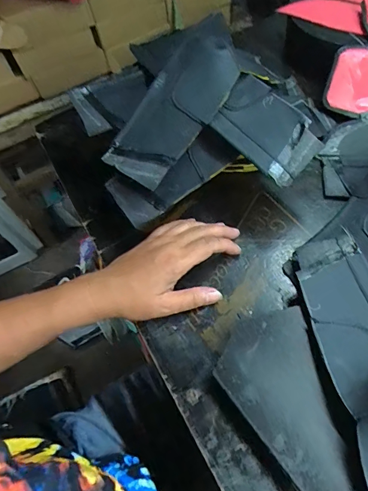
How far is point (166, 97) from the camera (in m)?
0.40
